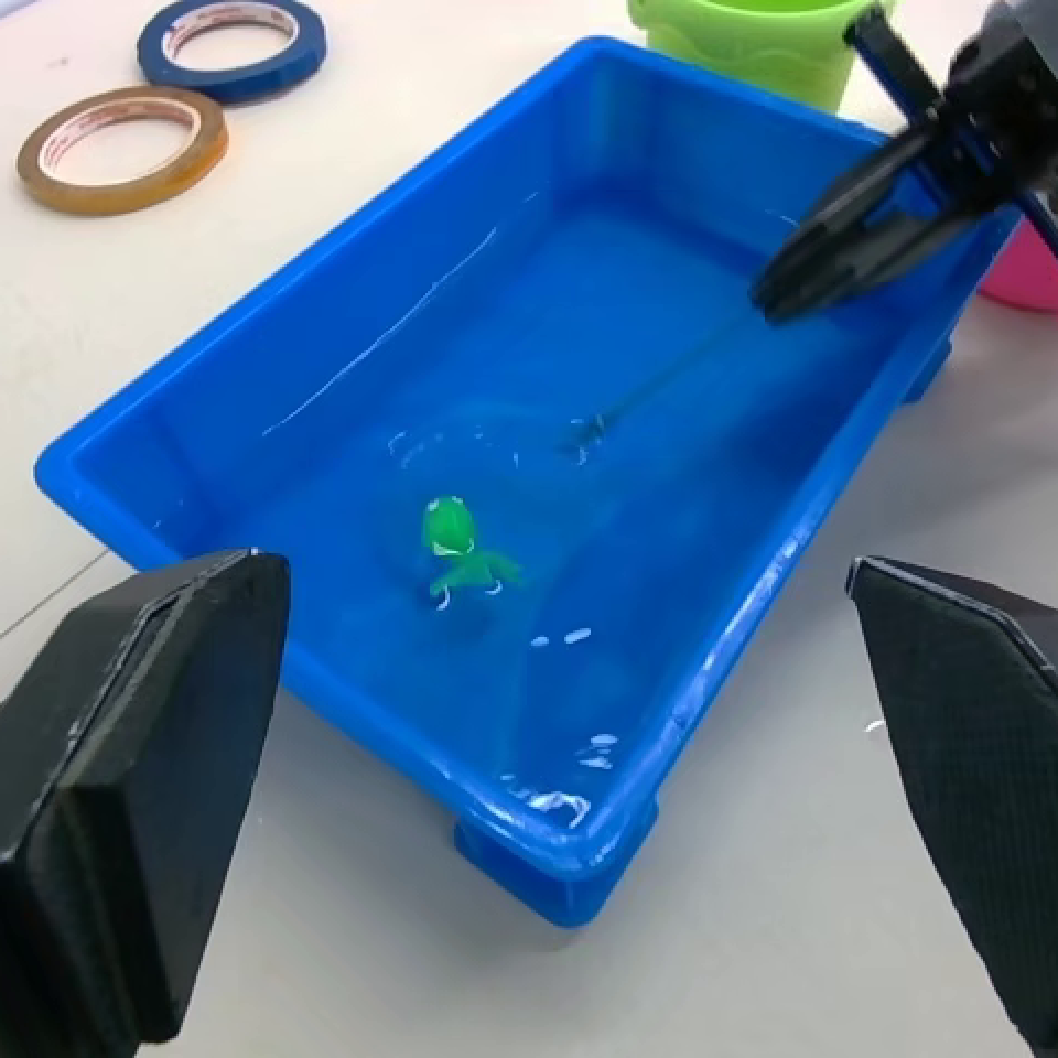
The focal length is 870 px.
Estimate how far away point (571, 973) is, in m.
0.226
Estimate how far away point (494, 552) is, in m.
0.291
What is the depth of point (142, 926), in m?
0.062
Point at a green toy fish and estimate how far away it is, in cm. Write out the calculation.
Pixel: (448, 527)
Edges: (451, 496), (477, 587)
Apparent size = sqrt((477 - 451)**2 + (587 - 496)**2) = 95 px
Actual size ~ 3.2 cm
Distance from the camera = focal length * actual size / apparent size = 870 * 3.2 / 95 = 29.3 cm
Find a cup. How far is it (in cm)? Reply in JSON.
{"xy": [781, 45], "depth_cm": 36.1}
